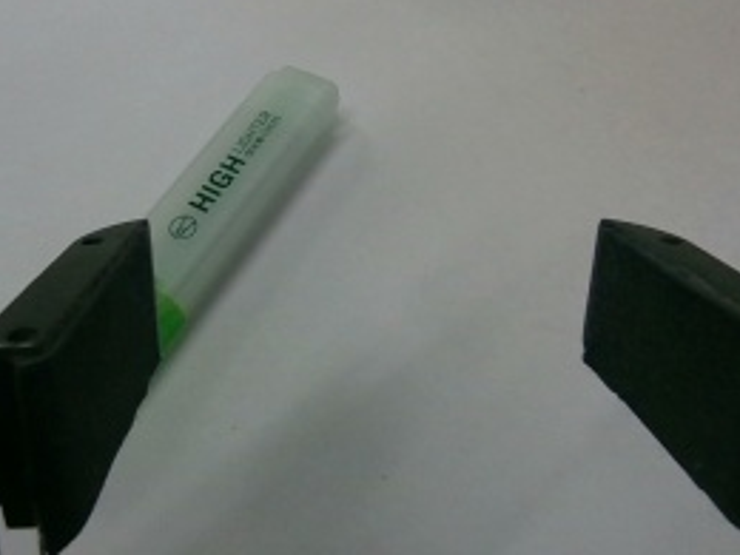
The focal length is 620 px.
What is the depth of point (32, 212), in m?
0.181
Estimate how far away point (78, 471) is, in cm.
7.2
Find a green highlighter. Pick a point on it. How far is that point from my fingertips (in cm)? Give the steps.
Where the fingertips would meet: pixel (377, 249), depth ≈ 11.2 cm
Green highlighter: pixel (243, 183), depth ≈ 17.1 cm
Ahead = object depth - fingertip depth = 17.1 - 11.2 = 5.9 cm
Right of the fingertips ≈ -3.2 cm
Down from the fingertips ≈ -1.5 cm
Total distance = sqrt(ahead^2 + right^2 + down^2) = sqrt(5.9^2 + (-3.2)^2 + (-1.5)^2) = 6.9 cm
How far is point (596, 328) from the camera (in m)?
0.095
